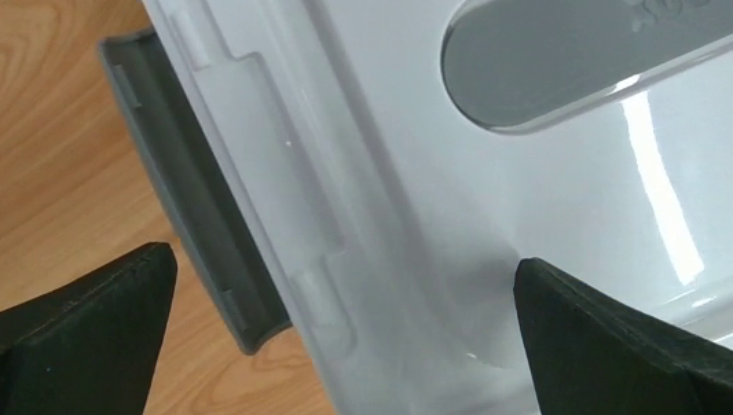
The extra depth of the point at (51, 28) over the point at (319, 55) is 141 mm.
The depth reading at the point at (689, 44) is 146 mm.
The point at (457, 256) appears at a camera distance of 150 mm.
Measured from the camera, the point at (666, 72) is 147 mm away.
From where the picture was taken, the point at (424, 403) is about 157 mm away.
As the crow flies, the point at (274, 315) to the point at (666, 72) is 115 mm.
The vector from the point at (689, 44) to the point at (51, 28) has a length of 277 mm.
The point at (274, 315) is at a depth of 153 mm.
